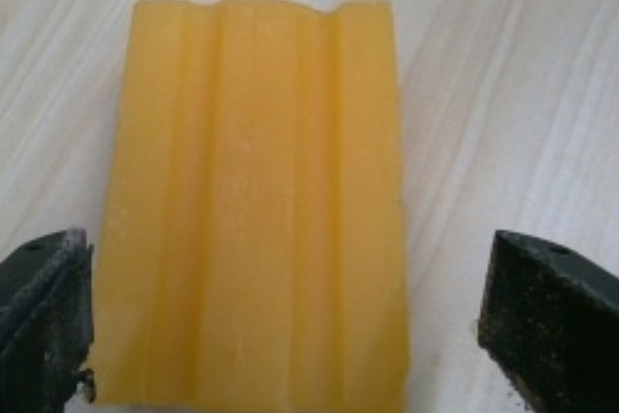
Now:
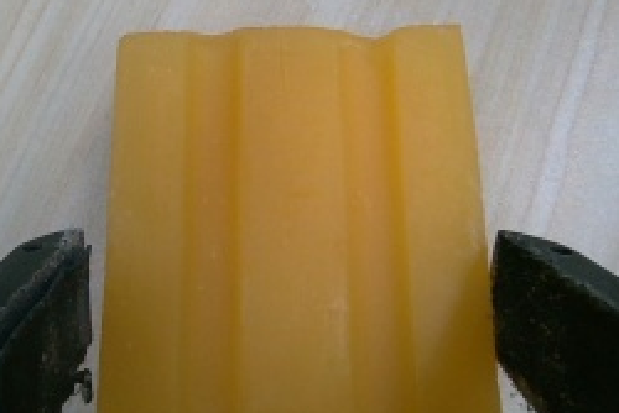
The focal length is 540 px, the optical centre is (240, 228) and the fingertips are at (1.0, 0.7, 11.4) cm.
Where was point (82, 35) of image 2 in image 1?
[106, 17]
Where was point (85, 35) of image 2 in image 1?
[109, 17]
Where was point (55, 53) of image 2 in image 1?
[84, 29]
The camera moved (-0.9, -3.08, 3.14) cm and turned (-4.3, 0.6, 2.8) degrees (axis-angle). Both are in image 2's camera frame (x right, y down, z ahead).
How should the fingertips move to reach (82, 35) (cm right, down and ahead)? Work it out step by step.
In image 1: (106, 17)
Lens distortion: small
Without the rotation = (106, 17) rotated by (4.3, -0.6, -2.8) degrees = (84, -25)
Parallax in y = -25 - 35 = -60 px
Pixels from centre = -25 - 228 = -253 px
Depth = (focal length · move down - pixels from centre · move ahead) / parallax = (540 · (-3.08) - (-253) · 3.14) / (-60) = (-1663.2 - (-794.42)) / (-60) = -868.78 / (-60) = 14.5 cm
Right of the camera = (x - centre x) · depth / focal length = (82 - 240) · 14.5 / 540 = -4.2 cm
Down from the camera = (y - centre y) · depth / focal length = (35 - 228) · 14.5 / 540 = -5.2 cm
Offset = (right, down, depth) - fingertips = (-4.2, -5.2, 14.5) - (1.0, 0.7, 11.4) = (-5.2, -5.9, 3.1) cm
Would closing now pinch that exact spot? no
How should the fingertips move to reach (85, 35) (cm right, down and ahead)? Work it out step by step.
In image 1: (109, 17)
Lens distortion: small
Without the rotation = (109, 17) rotated by (4.3, -0.6, -2.8) degrees = (87, -25)
Parallax in y = -25 - 35 = -60 px
Pixels from centre = -25 - 228 = -253 px
Depth = (focal length · move down - pixels from centre · move ahead) / parallax = (540 · (-3.08) - (-253) · 3.14) / (-60) = (-1663.2 - (-794.42)) / (-60) = -868.78 / (-60) = 14.5 cm
Right of the camera = (x - centre x) · depth / focal length = (85 - 240) · 14.5 / 540 = -4.2 cm
Down from the camera = (y - centre y) · depth / focal length = (35 - 228) · 14.5 / 540 = -5.2 cm
Offset = (right, down, depth) - fingertips = (-4.2, -5.2, 14.5) - (1.0, 0.7, 11.4) = (-5.2, -5.9, 3.1) cm
Would closing now pinch that exact spot? no
